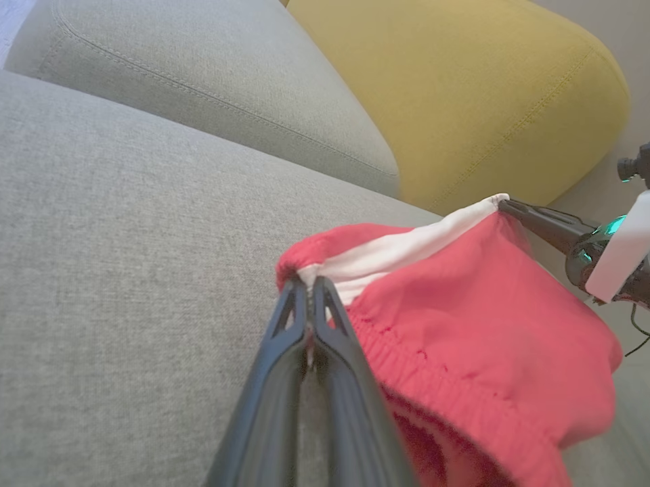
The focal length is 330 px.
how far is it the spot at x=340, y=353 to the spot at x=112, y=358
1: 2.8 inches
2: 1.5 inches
1: 2.8 inches
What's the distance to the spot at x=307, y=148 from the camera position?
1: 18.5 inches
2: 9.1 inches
1: 18.5 inches
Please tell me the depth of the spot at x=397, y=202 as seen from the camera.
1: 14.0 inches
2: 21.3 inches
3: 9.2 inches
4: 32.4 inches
1: 14.0 inches
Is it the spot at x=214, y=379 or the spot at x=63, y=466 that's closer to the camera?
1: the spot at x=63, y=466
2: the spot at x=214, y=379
1: the spot at x=63, y=466
